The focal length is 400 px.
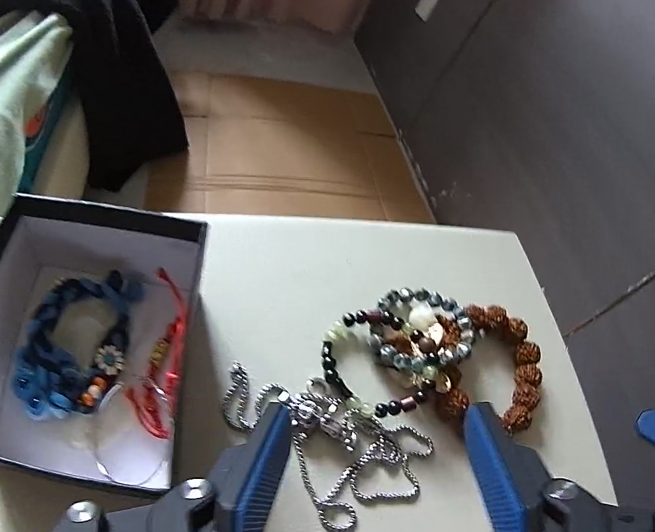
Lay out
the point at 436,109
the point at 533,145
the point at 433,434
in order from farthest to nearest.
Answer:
the point at 436,109, the point at 533,145, the point at 433,434

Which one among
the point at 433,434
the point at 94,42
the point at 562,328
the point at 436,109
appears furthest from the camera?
the point at 436,109

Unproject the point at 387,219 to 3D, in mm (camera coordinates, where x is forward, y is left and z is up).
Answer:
(940, -139, 111)

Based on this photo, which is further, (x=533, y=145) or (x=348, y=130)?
(x=348, y=130)

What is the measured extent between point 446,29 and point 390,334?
1.023m

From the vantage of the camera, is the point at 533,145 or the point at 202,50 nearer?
the point at 533,145

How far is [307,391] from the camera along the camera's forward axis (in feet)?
0.663

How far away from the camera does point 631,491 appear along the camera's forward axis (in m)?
0.442

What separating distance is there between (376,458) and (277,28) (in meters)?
1.522

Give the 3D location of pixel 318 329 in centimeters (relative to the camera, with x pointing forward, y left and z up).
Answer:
(22.5, 0.5, -3.6)

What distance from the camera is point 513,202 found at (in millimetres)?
743

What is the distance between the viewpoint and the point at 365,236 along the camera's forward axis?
0.274 m

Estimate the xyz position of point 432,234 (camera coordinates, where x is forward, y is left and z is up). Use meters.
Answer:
(0.296, -0.078, 0.025)

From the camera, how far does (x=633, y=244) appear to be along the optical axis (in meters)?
0.495

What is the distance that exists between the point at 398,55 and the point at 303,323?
3.917ft

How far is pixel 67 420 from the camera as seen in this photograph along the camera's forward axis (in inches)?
5.80

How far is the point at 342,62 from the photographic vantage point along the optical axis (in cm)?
134.2

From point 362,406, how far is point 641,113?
63.4 cm

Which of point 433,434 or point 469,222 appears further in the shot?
point 469,222

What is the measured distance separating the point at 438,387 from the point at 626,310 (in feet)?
1.649

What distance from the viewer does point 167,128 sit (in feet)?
2.493

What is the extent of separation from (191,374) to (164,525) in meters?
0.130

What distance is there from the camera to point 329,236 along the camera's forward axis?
0.265 m
